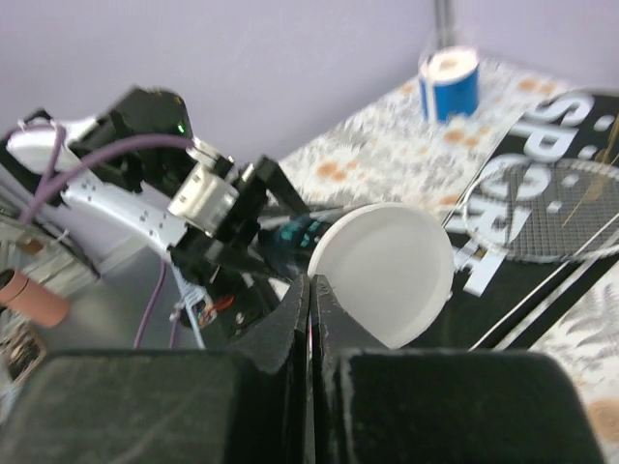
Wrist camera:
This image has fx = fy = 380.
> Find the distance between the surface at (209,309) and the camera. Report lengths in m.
Somewhere near 0.671 meters.
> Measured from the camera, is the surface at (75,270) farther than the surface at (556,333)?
Yes.
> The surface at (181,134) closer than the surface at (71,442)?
No.
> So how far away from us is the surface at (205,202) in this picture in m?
I'd say 0.300 meters.
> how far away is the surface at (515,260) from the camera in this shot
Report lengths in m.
I'd estimate 0.533 meters.
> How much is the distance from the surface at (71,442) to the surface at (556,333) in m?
It's about 0.556 meters.
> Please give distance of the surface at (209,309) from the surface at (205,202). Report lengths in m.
Close to 0.415 meters.
